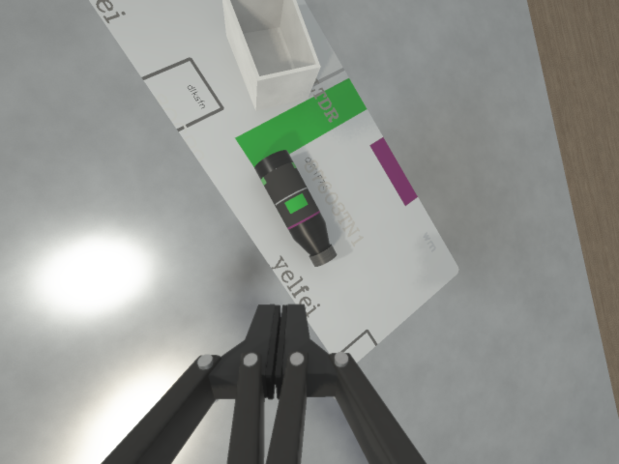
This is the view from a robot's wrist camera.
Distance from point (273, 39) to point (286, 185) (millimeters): 191 mm
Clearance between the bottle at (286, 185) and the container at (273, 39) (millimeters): 64 mm
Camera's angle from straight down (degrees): 14°
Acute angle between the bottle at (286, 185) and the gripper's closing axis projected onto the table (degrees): 61°
